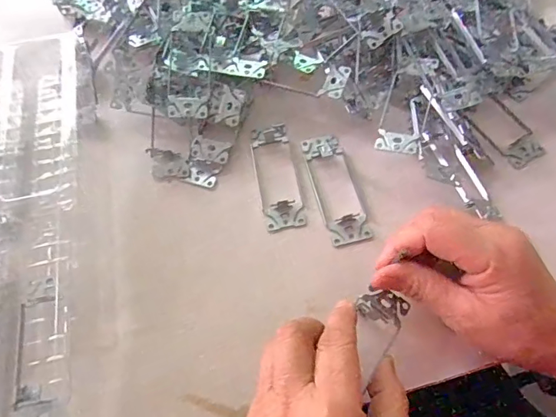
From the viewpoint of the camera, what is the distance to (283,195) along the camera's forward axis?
0.38 metres

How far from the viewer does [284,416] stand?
0.23 metres

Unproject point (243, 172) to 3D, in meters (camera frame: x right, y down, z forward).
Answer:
(-0.030, -0.032, 0.391)

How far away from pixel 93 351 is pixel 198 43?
0.28 metres

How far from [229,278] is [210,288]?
1.7cm

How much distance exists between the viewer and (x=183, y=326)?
340mm

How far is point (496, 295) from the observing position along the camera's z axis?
0.879 ft

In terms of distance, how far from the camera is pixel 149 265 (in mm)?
362

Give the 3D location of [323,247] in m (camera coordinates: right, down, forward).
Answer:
(0.037, 0.032, 0.358)

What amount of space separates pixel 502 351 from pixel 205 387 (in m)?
0.20

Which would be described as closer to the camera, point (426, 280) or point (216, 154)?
point (426, 280)

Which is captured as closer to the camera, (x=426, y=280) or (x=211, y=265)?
(x=426, y=280)

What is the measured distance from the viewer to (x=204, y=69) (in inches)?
15.85

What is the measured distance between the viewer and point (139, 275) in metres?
0.36

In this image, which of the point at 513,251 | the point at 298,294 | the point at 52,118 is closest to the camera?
the point at 513,251

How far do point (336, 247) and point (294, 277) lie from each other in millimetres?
42

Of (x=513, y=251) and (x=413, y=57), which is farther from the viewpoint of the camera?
(x=413, y=57)

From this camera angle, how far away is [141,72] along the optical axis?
398 millimetres

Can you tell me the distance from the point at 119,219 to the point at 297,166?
0.526 ft

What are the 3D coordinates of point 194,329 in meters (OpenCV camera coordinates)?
(-0.064, 0.093, 0.339)

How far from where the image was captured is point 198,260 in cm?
36.5

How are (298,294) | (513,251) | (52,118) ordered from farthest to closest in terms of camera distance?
(52,118), (298,294), (513,251)

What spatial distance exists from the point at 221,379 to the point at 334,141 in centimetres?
22.1
